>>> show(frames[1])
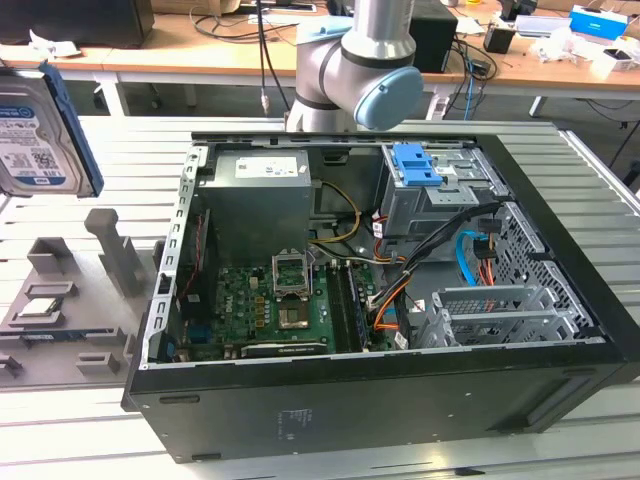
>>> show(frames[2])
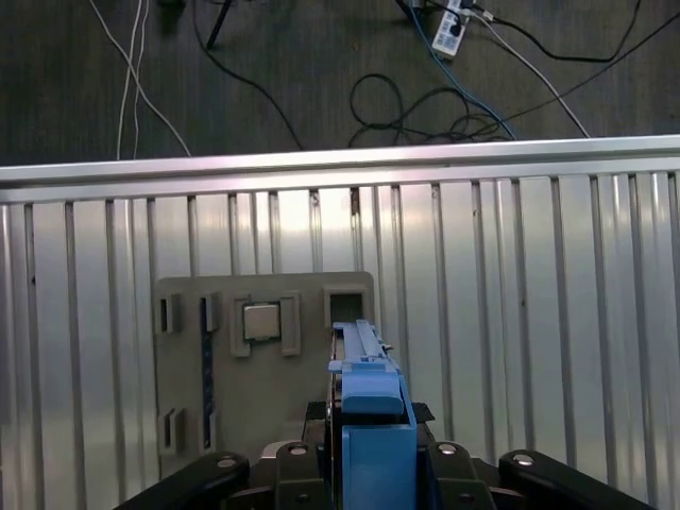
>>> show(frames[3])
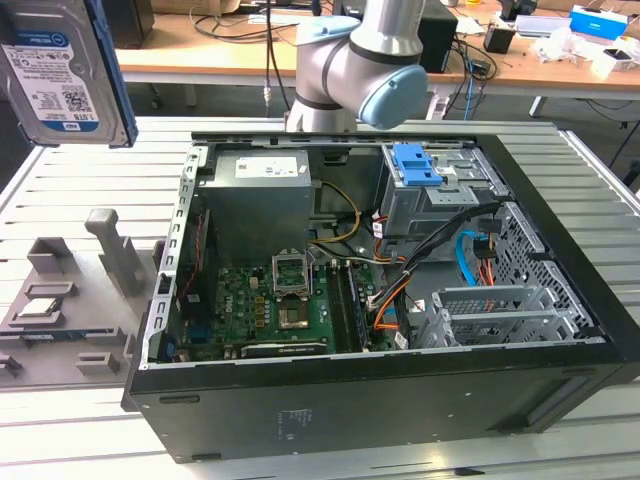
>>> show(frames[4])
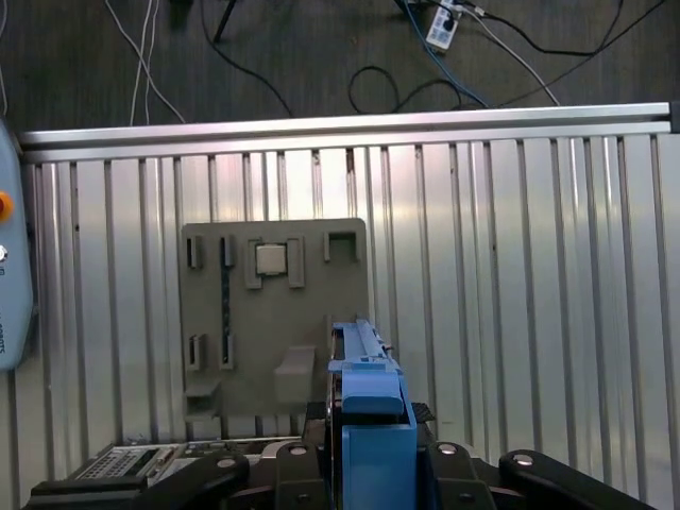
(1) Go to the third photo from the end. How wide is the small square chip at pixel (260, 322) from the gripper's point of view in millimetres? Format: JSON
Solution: {"result_mm": 33}
